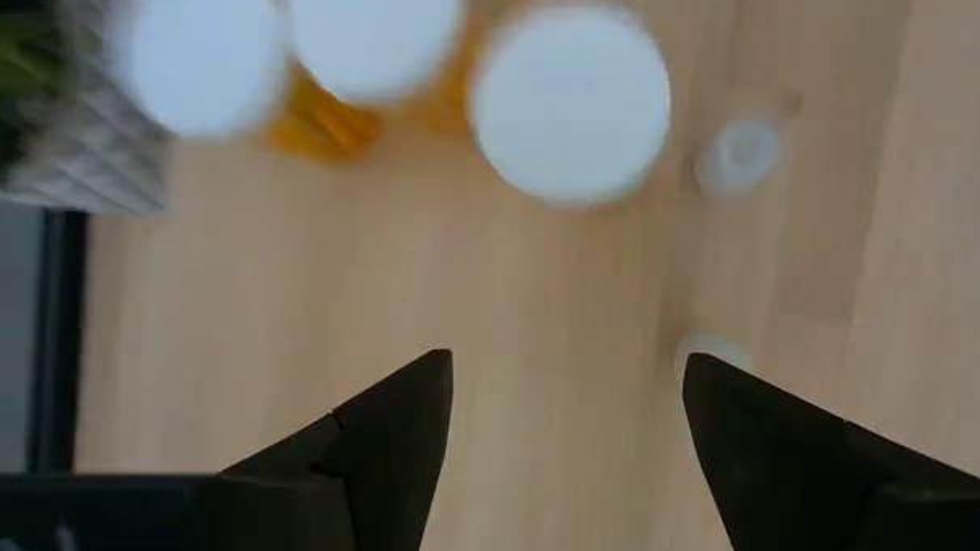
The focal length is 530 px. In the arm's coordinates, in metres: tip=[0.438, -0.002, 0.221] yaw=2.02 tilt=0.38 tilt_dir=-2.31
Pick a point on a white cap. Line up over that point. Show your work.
White cap: at (376, 38)
Spot straight below the gripper: (585, 343)
Offset right in the image: about -0.049 m
Offset up in the image: about 0.082 m
Image right, in the arm's axes = (cos(yaw), sin(yaw)) = (cos(2.02), sin(2.02)) = (-0.434, 0.901)
Image up, in the arm's axes = (-sin(yaw), cos(yaw)) = (-0.901, -0.434)
Move = offset right * image right + offset up * image up = -0.049 * (-0.434, 0.901) + 0.082 * (-0.901, -0.434) = (-0.053, -0.080) m
New position = tip + move = (0.438, -0.002) + (-0.053, -0.080) = (0.385, -0.082) m
Length of the move = sqrt((-0.053)^2 + (-0.080)^2) = 0.096 m
Lined up before moving (within 0.02 m)? 0.096 >= 0.02, so no
